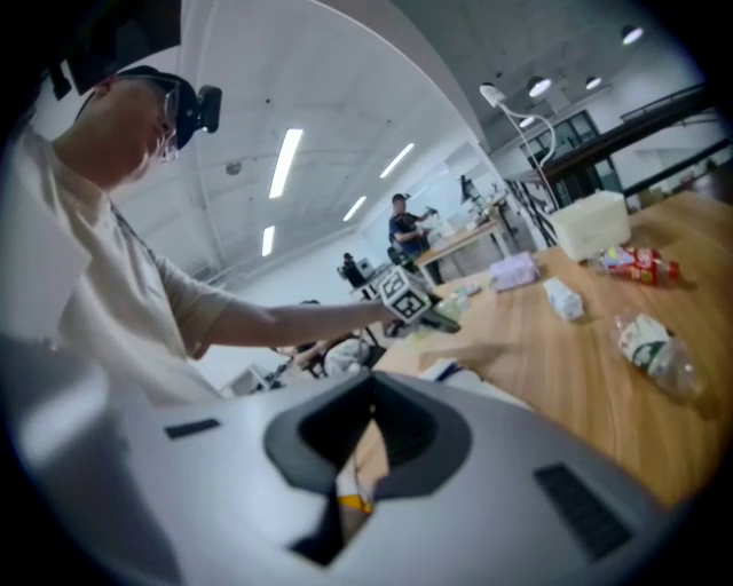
Estimate how far the surface at (244,211) lies from the surface at (234,374) in the physical scene.
1) 1.09m 2) 2.08m 3) 3.98m

3

How far does the surface at (234,374) lie from the point of view of this shot?
1) 3.41m 2) 6.11m

1

which one is more distant the surface at (372,250) or the surface at (244,211)
1) the surface at (372,250) 2) the surface at (244,211)

1

How far is the surface at (349,191) from me, looking through this camera?
1) 8.22m 2) 5.51m 3) 18.28m 4) 12.25m

2

Based on this photo, what's the distance between the surface at (372,250) and the surface at (223,198)?
1) 1.13m 2) 5.11m 3) 10.83m 4) 2.41m

2

Which is further off, the surface at (323,219) or the surface at (223,198)?
1) the surface at (323,219) 2) the surface at (223,198)

1

